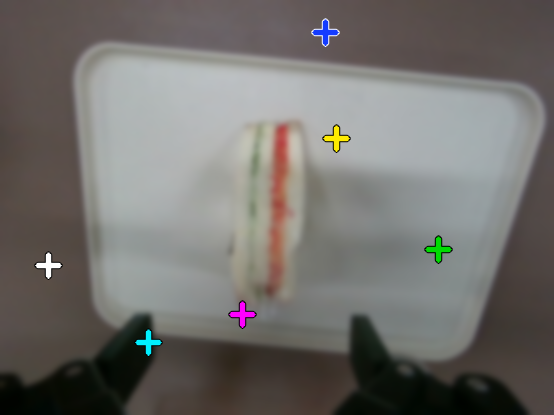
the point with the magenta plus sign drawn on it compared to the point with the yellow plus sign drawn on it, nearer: the point with the yellow plus sign drawn on it
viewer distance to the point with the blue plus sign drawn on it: 258 mm
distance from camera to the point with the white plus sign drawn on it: 333 mm
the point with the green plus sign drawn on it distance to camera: 308 mm
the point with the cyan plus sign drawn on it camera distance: 144 mm
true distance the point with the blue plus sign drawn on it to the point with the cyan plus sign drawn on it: 244 mm
